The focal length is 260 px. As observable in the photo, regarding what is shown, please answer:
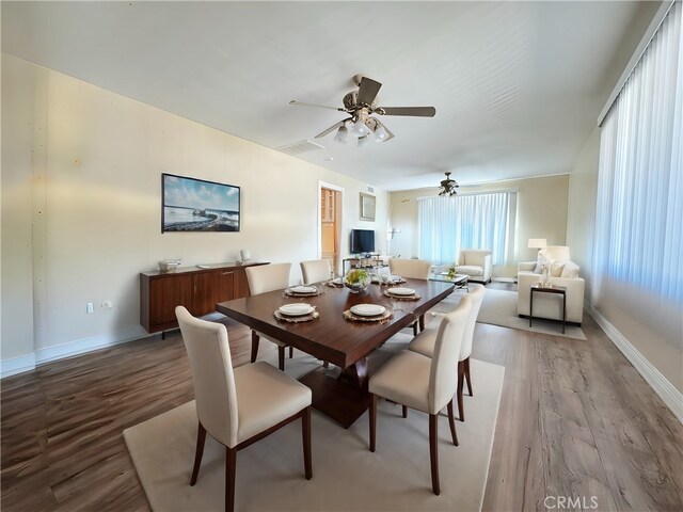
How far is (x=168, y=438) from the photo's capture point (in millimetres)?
1593

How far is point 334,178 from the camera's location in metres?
6.11

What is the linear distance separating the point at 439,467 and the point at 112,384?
2.54m

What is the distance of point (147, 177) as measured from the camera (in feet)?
10.1

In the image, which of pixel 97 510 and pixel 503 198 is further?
pixel 503 198

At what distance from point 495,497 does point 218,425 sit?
1352 mm

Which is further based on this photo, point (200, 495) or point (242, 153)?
point (242, 153)

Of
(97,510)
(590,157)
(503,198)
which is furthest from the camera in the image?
(503,198)

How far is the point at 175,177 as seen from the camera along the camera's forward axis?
3.29m

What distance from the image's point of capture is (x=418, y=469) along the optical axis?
4.56ft

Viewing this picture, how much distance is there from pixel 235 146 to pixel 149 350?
2955mm

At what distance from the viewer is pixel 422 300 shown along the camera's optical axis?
1.89 m

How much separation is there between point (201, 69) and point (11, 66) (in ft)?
5.14

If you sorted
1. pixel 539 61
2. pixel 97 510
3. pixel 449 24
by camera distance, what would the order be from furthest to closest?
pixel 539 61 → pixel 449 24 → pixel 97 510

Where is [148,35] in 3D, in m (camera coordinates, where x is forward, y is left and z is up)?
(2.02, 1.50, 1.72)

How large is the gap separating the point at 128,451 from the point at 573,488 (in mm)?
2398

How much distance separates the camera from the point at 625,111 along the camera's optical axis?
2740mm

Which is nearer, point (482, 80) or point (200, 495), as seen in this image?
point (200, 495)

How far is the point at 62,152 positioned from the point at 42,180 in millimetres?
336

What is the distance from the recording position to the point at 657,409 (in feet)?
6.10

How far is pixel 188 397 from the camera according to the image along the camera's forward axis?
6.59ft

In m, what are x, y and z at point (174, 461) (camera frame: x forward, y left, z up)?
(1.44, 0.93, -1.14)

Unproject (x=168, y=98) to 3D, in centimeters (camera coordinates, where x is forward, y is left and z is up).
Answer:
(290, 194, 176)
